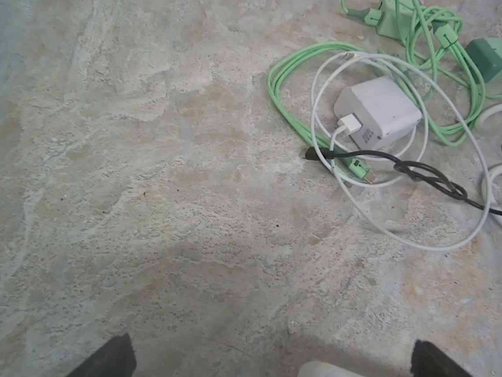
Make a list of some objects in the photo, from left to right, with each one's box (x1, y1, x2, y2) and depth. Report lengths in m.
green charging cable: [267, 41, 370, 181], 0.271 m
white power adapter: [334, 76, 422, 150], 0.233 m

